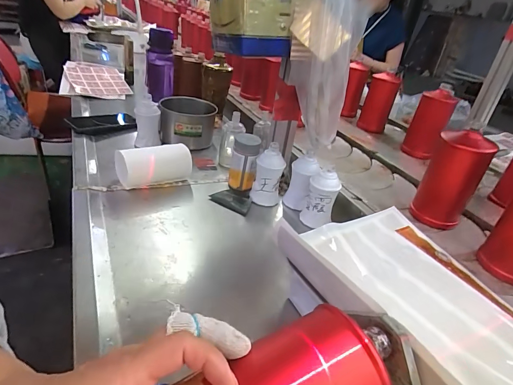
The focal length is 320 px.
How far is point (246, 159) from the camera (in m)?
0.634
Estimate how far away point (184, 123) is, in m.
0.780
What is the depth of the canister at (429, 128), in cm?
86.3
